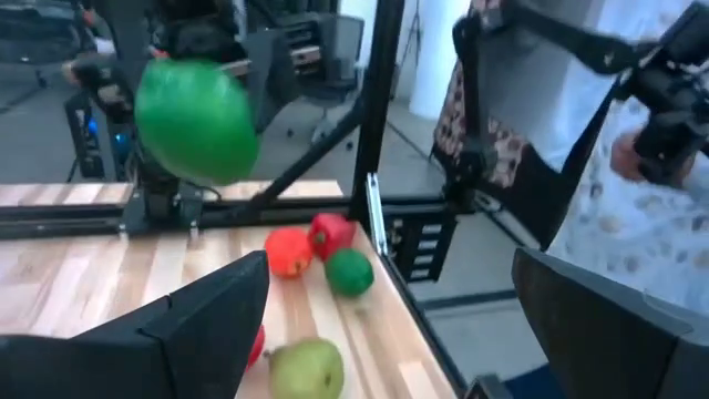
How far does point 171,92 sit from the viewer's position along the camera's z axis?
200 millimetres

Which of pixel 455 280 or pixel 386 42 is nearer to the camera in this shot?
pixel 386 42

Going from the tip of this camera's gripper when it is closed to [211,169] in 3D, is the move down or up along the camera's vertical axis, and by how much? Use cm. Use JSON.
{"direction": "up", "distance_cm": 4.0}

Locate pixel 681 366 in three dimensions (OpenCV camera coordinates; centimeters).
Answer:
(5.0, 2.5, 5.5)

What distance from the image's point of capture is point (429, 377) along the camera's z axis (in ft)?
1.439

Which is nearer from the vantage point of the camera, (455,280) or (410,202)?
(410,202)

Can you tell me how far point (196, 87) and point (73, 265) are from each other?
19.07 inches

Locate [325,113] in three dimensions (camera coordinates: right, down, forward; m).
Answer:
(-0.354, -0.959, 3.851)

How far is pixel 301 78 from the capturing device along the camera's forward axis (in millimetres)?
292

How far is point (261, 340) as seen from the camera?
0.431 metres

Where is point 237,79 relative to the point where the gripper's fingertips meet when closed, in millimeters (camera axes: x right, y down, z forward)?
(-103, -114, 166)

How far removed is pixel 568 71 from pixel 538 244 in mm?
1053

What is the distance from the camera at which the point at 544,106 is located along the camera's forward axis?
2178mm

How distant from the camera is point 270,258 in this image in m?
0.543

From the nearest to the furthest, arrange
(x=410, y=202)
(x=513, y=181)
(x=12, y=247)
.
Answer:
(x=12, y=247) → (x=410, y=202) → (x=513, y=181)

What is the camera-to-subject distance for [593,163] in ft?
6.269

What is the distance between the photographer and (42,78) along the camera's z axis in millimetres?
3343

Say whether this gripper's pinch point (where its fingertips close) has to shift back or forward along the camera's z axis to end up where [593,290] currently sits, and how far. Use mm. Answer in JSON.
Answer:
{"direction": "back", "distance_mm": 36}

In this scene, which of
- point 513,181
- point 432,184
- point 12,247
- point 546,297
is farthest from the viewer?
point 432,184

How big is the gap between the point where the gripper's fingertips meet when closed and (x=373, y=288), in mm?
472

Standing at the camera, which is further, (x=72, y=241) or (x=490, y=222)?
(x=490, y=222)

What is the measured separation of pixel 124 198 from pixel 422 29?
412.9 centimetres

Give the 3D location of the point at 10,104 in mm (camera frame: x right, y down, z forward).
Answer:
(-3070, -868, 3143)

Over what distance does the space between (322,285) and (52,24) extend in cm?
411.0

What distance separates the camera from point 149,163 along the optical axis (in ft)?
1.812

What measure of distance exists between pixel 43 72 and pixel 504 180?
13.868 ft

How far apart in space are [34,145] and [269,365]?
3204mm
